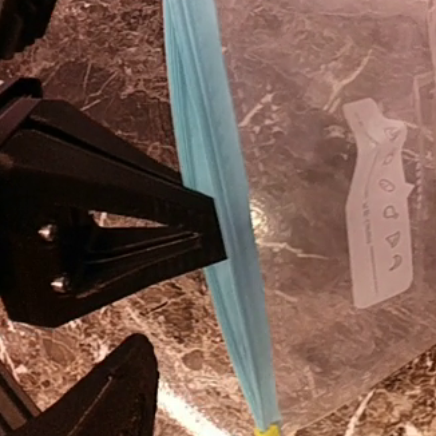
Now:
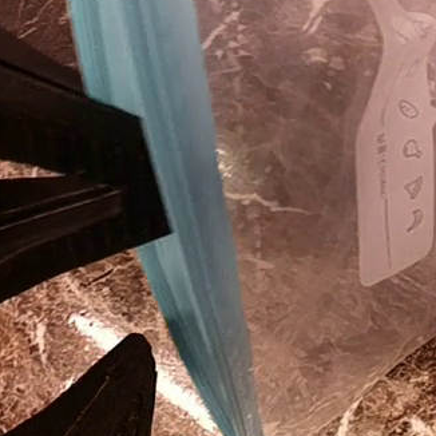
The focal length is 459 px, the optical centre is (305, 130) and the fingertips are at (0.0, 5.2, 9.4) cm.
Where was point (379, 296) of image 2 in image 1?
[381, 324]
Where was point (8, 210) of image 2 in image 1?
[126, 245]
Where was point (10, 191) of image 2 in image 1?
[125, 234]
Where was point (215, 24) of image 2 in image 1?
[253, 104]
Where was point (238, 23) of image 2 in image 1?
[272, 104]
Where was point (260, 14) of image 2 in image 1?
[289, 96]
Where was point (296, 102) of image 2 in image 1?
[318, 170]
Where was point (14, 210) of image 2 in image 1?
[130, 245]
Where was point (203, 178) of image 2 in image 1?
[244, 232]
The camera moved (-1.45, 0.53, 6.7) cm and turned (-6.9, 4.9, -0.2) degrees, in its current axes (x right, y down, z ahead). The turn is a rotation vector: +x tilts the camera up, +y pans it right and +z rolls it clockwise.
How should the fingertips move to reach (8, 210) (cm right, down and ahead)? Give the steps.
Match in image 1: (126, 245)
Lens distortion: too large to triangulate
Depth by eye ≈ 7.7 cm
Right of the camera ≈ -5.9 cm
Down from the camera ≈ 1.6 cm
From the fingertips = (right, down, depth) - fingertips = (-5.9, 1.6, 7.7) - (0.0, 5.2, 9.4) = (-5.9, -3.6, -1.7) cm
Would the fingertips close on that exact spot? no
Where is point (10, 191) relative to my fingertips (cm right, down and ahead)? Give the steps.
Match in image 1: (125, 234)
Lens distortion: too large to triangulate
Depth by eye ≈ 8.2 cm
Right of the camera ≈ -6.2 cm
Down from the camera ≈ 1.3 cm
From the fingertips = (right, down, depth) - fingertips = (-6.2, 1.3, 8.2) - (0.0, 5.2, 9.4) = (-6.2, -3.9, -1.2) cm
Would the fingertips close on that exact spot? no
